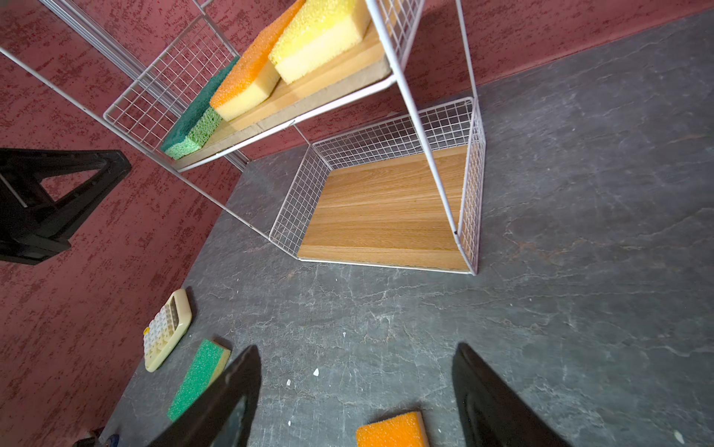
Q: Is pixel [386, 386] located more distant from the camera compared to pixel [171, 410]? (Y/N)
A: N
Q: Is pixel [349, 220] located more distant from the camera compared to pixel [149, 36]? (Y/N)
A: N
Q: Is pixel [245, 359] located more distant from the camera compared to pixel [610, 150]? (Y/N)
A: N
